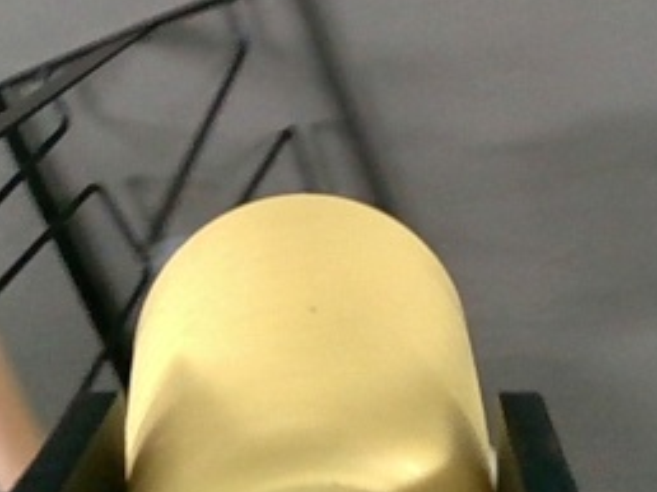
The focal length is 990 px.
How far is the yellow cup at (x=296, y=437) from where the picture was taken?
About 5.6 inches
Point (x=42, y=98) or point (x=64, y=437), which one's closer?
Point (x=64, y=437)
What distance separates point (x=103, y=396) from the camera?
About 6.3 inches
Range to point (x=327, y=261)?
About 6.8 inches
